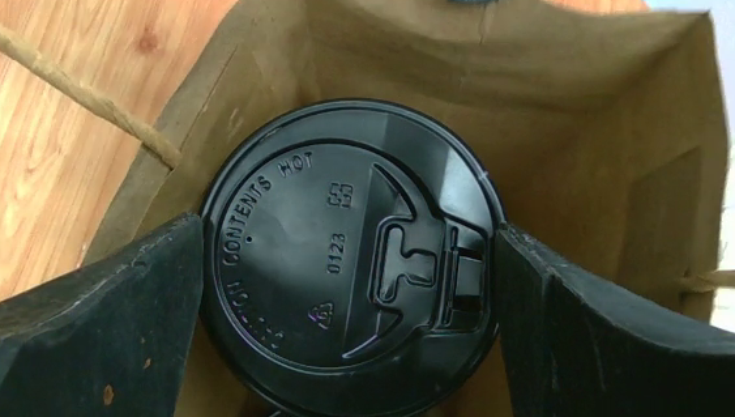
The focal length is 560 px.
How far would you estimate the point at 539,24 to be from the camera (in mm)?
151

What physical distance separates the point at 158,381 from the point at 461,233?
3.05 inches

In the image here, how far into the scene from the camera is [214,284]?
14.3 centimetres

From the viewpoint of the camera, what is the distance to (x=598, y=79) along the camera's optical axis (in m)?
0.17

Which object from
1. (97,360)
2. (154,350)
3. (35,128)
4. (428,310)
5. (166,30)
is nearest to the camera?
(97,360)

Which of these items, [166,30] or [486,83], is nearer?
[486,83]

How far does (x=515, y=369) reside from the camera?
0.404ft

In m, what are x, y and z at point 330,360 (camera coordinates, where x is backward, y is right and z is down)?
(-0.142, -0.009, 0.037)

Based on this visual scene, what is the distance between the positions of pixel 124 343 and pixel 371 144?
2.94 inches

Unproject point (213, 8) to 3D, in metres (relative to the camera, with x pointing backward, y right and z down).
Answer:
(-0.363, -0.103, -0.133)

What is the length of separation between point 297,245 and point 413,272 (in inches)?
1.20

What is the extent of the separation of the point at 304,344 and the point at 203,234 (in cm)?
3.8

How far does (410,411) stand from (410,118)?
0.07 metres

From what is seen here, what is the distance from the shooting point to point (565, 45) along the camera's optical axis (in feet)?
0.52

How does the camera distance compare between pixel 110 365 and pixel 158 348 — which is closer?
pixel 110 365

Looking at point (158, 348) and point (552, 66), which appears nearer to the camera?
point (158, 348)

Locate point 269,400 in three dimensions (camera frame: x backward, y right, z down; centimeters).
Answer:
(-14.3, -2.4, 4.7)

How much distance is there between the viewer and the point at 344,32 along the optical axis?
162 mm

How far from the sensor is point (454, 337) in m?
0.14

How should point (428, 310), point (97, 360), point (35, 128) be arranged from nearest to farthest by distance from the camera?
point (97, 360)
point (428, 310)
point (35, 128)

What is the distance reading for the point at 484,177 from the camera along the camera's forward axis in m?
0.14

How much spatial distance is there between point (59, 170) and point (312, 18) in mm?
212

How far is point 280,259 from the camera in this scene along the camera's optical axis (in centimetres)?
14.4
